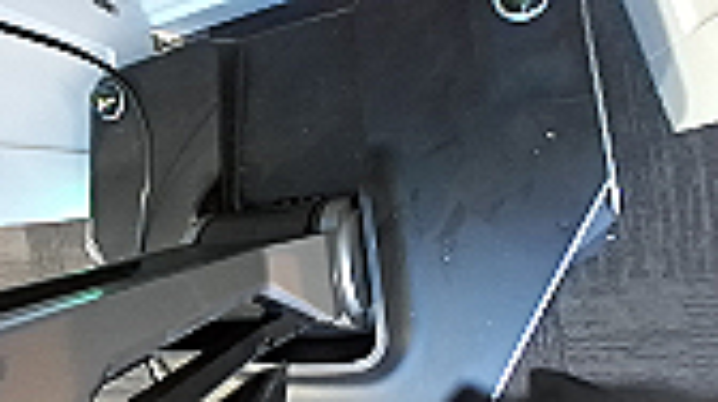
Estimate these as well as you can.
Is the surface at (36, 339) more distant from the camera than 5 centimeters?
Yes.

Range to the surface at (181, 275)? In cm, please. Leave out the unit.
18.6

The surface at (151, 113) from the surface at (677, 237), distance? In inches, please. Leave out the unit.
32.2

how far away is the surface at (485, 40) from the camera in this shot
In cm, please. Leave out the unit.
39.0

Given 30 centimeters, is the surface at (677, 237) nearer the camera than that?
No.

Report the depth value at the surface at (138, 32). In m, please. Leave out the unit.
0.738

